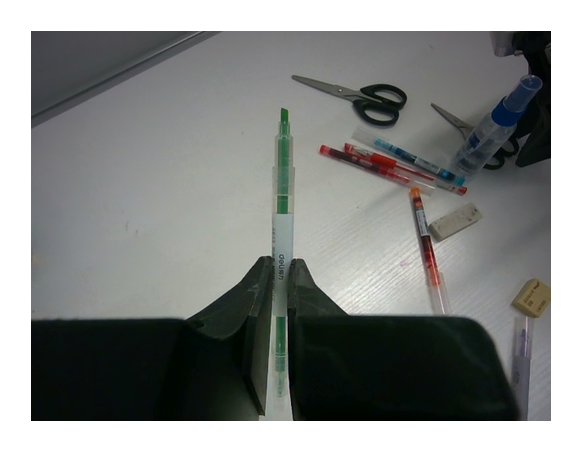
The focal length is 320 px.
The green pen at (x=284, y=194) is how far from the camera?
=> 13.5 cm.
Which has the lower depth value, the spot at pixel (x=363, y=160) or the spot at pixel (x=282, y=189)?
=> The spot at pixel (x=282, y=189).
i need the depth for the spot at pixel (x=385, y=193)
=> 36.4 cm.
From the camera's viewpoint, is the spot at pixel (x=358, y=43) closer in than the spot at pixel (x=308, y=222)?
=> No.
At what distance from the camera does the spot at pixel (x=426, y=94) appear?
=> 41.2 cm.
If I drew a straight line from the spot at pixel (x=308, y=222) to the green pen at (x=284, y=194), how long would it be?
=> 22.2 cm.
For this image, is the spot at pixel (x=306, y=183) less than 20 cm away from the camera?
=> No.
